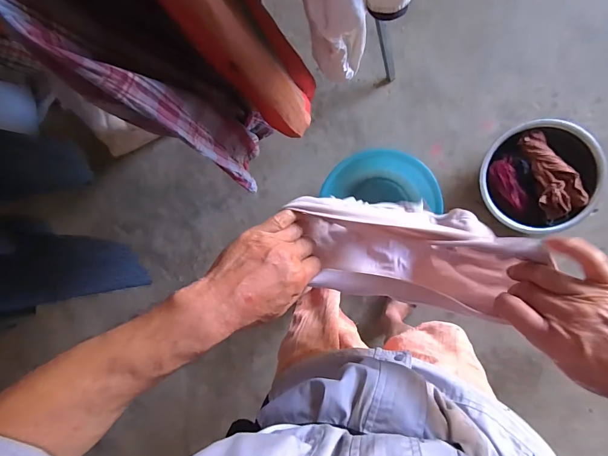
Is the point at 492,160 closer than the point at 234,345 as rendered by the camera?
Yes

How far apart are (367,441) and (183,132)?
1.215 ft

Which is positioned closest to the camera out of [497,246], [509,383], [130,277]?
[497,246]

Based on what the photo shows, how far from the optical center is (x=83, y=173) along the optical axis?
1.189m

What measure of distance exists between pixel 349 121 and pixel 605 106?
0.839 m

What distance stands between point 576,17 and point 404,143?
715 millimetres

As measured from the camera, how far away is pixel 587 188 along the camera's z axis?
3.484ft

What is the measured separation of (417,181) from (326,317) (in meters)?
0.628

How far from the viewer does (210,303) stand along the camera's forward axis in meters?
0.306

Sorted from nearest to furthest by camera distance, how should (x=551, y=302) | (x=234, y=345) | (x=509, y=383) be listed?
(x=551, y=302), (x=509, y=383), (x=234, y=345)

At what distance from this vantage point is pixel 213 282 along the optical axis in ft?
1.040

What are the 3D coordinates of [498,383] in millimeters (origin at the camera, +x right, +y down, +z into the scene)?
(666, 530, 1200)

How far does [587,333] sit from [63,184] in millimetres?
1368

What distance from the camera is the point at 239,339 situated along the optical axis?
1390mm

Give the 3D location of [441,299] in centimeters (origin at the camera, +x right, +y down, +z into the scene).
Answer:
(14.6, 7.5, 37.1)

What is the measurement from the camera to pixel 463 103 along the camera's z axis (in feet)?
3.976

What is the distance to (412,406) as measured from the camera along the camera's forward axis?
34.7 centimetres

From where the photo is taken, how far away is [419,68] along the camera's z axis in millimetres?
1216

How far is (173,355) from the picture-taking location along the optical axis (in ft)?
0.959

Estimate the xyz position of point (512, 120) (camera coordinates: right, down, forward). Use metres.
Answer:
(0.694, -0.358, 1.170)

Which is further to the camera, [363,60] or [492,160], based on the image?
[363,60]

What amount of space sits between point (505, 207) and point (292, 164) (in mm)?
744
